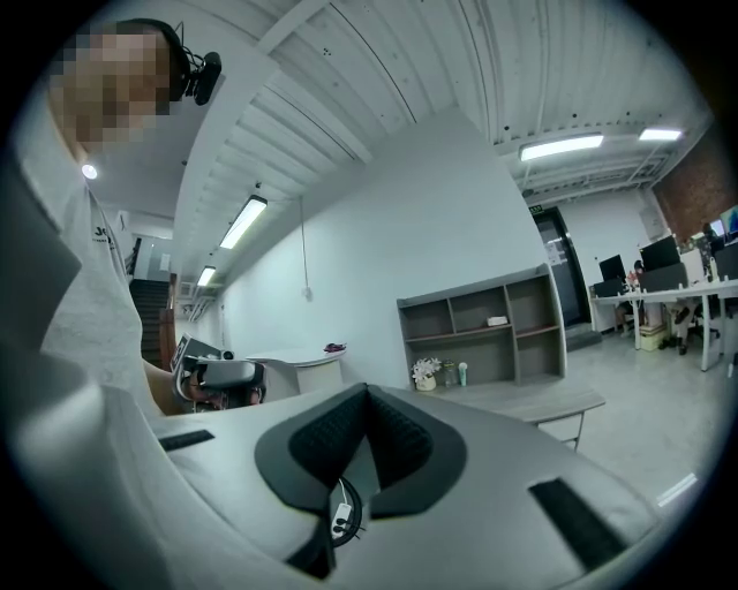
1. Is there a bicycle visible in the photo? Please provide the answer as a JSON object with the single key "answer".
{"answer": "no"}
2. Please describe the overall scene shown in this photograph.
The photograph shows a wide-angle view of an indoor office with pale walls, a white ribbed ceiling and bright rectangular lights. A person in a light-coloured shirt stands at the left, and dark gripper jaws occupy the foreground. Desks with monitors are visible in the background on the right.
3. Give me the range from the camera to the point at (497, 323). Measure in cm.
79.7 cm
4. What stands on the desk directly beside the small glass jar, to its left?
A pot of pale flowers.
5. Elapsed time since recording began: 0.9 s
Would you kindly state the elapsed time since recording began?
The elapsed time since recording began is 0.9 s.
